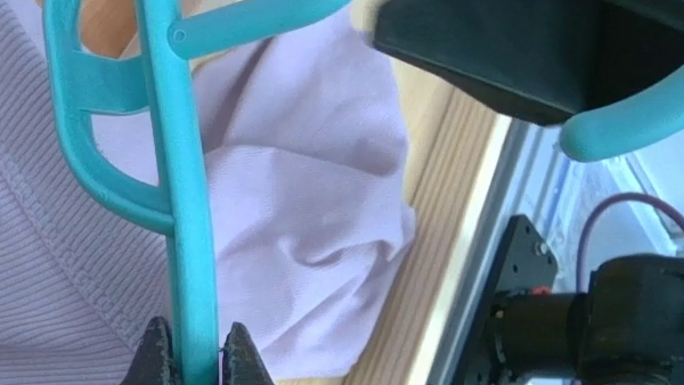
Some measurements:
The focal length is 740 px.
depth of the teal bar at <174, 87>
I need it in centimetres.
12.2 centimeters.

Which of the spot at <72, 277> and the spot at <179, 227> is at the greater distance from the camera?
The spot at <72, 277>.

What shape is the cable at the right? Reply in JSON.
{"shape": "curved"}

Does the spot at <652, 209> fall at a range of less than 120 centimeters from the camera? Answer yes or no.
Yes.

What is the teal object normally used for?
It looks like a plastic hanger, which is normally used for hanging up clothes.

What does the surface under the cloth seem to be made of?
Light wood

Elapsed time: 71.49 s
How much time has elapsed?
The elapsed time is 71.49 s.

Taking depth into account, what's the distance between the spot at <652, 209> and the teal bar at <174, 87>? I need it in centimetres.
81.1 centimeters.

